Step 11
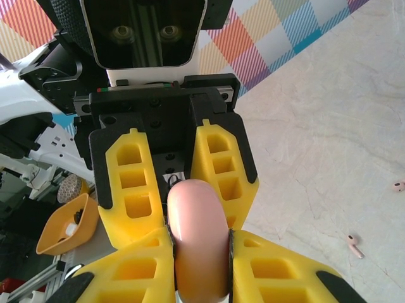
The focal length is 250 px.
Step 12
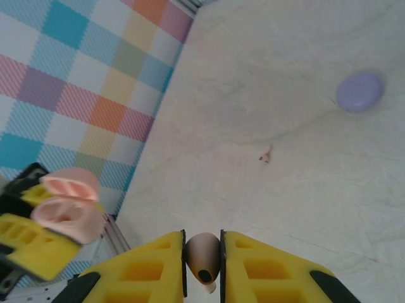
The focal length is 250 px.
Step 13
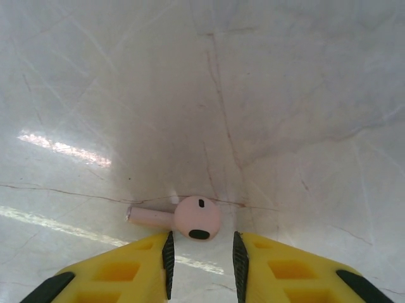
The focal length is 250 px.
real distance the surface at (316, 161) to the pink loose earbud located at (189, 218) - 5 centimetres
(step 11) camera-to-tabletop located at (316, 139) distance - 49 centimetres
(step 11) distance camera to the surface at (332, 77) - 55 centimetres
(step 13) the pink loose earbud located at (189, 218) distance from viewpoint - 8 centimetres
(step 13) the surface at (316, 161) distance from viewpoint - 8 centimetres
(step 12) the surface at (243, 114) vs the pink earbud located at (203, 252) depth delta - 39 centimetres
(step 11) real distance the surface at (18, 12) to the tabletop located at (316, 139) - 69 centimetres
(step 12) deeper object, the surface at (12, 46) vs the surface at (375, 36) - the surface at (12, 46)
